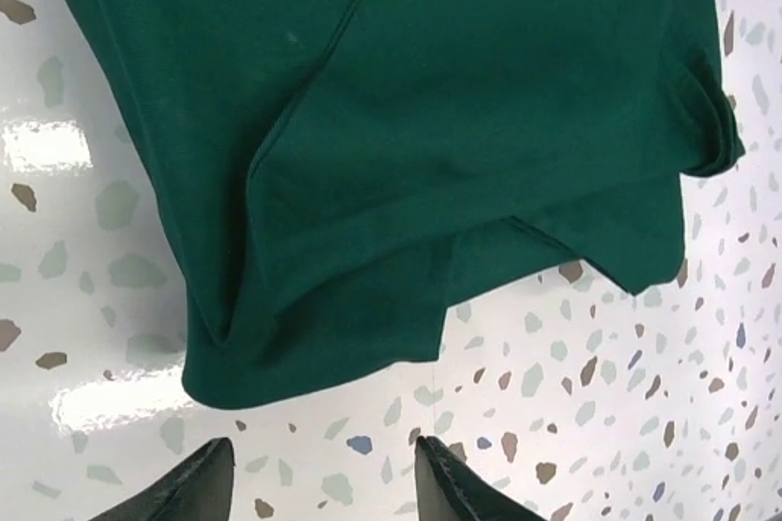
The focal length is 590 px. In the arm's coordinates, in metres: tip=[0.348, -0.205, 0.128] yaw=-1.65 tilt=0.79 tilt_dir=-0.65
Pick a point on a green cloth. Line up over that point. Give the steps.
Green cloth: pixel (372, 149)
Spot straight below the gripper: (244, 384)
Gap right in the image ≈ 0.043 m
Gap up in the image ≈ 0.078 m
Image right, in the arm's axes = (cos(yaw), sin(yaw)) = (cos(-1.65), sin(-1.65)) = (-0.079, -0.997)
Image up, in the arm's axes = (-sin(yaw), cos(yaw)) = (0.997, -0.079)
Move = gap right × image right + gap up × image up = 0.043 × (-0.079, -0.997) + 0.078 × (0.997, -0.079) = (0.074, -0.049) m
Target = tip + move = (0.348, -0.205) + (0.074, -0.049) = (0.422, -0.254) m
Distance to move = √(0.074² + (-0.049)²) = 0.089 m
Lined up before the move (within 0.02 m)? 0.089 ≥ 0.02, so no
